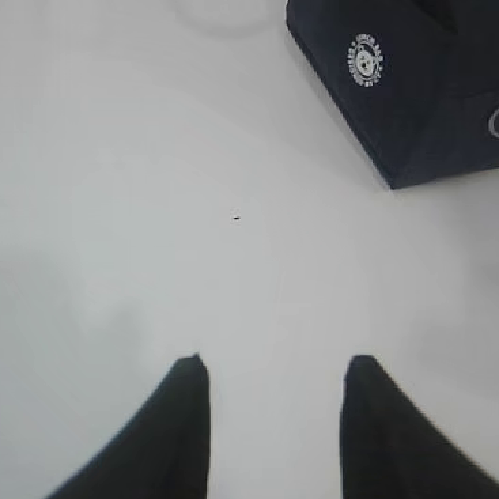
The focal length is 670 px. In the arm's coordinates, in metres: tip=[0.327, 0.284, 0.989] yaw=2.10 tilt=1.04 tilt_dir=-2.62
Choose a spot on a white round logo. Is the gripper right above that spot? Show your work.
White round logo: at (367, 60)
Going straight down, the gripper lands: below the picture
Offset right in the picture ≈ 0.068 m
Offset up in the picture ≈ 0.320 m
Picture right, in the arm's axes = (cos(yaw), sin(yaw)) = (cos(2.10), sin(2.10)) = (-0.505, 0.863)
Picture up, in the arm's axes = (-sin(yaw), cos(yaw)) = (-0.863, -0.505)
Move = offset right * picture right + offset up * picture up = 0.068 * (-0.505, 0.863) + 0.320 * (-0.863, -0.505) = (-0.310, -0.103) m
New position = tip + move = (0.327, 0.284) + (-0.310, -0.103) = (0.017, 0.181) m
Distance to move = sqrt((-0.310)^2 + (-0.103)^2) = 0.327 m
Lined up (within 0.02 m)? 0.327 >= 0.02, so no
